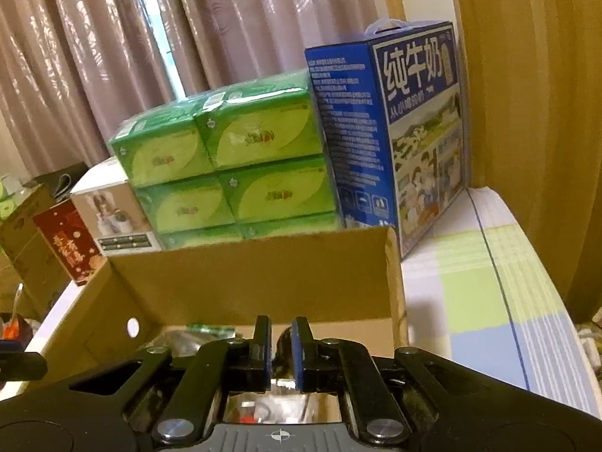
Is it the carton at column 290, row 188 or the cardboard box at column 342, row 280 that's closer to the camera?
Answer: the cardboard box
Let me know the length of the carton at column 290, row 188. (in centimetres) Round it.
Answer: 13 centimetres
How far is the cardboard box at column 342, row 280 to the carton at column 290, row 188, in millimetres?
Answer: 133 millimetres
